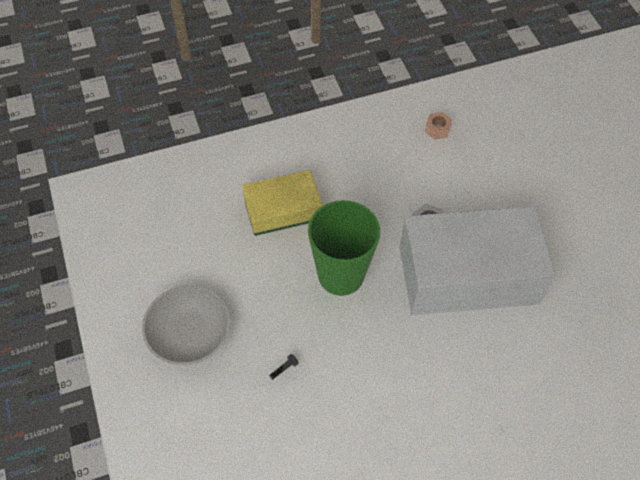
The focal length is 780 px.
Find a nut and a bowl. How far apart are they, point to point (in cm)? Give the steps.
Nut: pixel (436, 130), depth ~ 104.7 cm
Bowl: pixel (185, 325), depth ~ 90.9 cm
Gap in the image plane ~ 40.1 cm
Depth gap = 104.7 - 90.9 = 13.8 cm
Straight-line distance = sqrt(gap in the image plane**2 + depth gap**2) = sqrt(40.1**2 + 13.8**2) = 42.4 cm
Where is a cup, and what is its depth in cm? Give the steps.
Position in the image: (343, 241)
Edge pixels: (323, 286), (355, 202)
Span in the image = sqrt((355 - 323)**2 + (286 - 202)**2) = 90 px
Physical span ~ 11.0 cm
Distance from the camera = focal length * physical span / span in the image = 780 * 11.0 / 90 = 95.3 cm
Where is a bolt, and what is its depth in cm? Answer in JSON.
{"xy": [284, 366], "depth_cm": 87.5}
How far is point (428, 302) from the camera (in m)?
0.90
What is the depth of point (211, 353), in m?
0.86
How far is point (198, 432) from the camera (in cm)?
84.7
